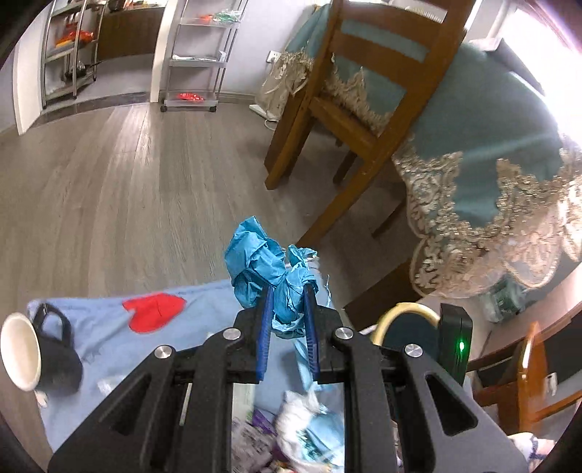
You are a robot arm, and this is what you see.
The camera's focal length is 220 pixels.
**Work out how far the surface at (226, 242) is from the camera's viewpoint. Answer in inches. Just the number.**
25.8

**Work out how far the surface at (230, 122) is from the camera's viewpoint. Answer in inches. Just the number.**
43.6

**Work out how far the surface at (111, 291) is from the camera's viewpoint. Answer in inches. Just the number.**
17.1

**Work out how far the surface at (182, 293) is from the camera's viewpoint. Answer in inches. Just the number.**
11.4

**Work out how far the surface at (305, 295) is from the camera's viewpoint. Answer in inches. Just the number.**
4.3

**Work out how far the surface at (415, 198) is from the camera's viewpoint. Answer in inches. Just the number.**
15.5

